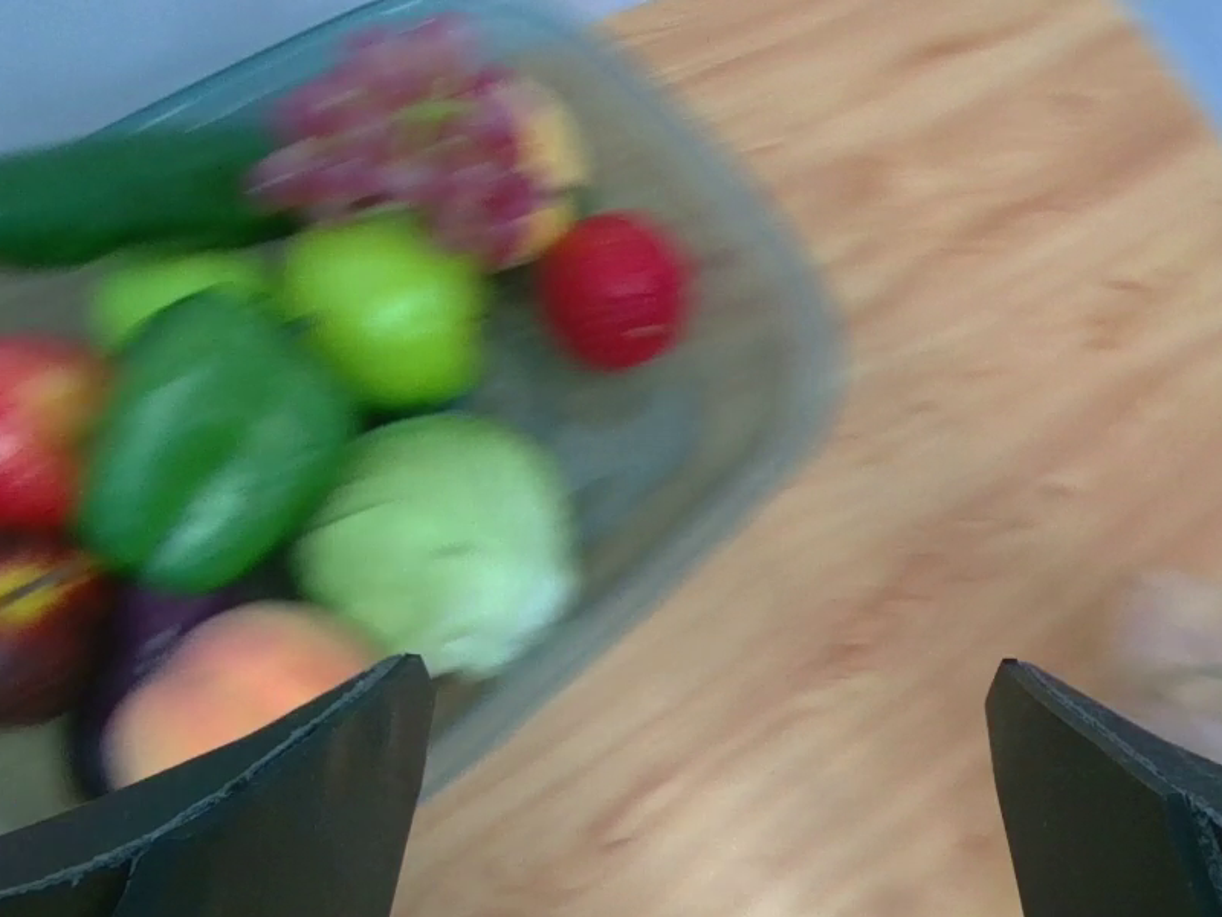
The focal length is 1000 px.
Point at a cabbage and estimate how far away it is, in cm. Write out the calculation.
Pixel: (433, 555)
Edges: (340, 480), (567, 604)
Size in the image = √((567 − 340)² + (604 − 480)²) = 259 px
Actual size ≈ 9.0 cm
Depth = focal length × actual size / size in the image = 1000 × 9.0 / 259 = 34.7 cm
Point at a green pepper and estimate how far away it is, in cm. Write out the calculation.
Pixel: (229, 414)
Edges: (147, 583), (274, 317)
Size in the image = √((274 − 147)² + (583 − 317)²) = 295 px
Actual size ≈ 9.2 cm
Depth = focal length × actual size / size in the image = 1000 × 9.2 / 295 = 31.2 cm
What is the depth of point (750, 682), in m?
0.442
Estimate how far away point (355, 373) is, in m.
0.361
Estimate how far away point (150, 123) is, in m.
0.353
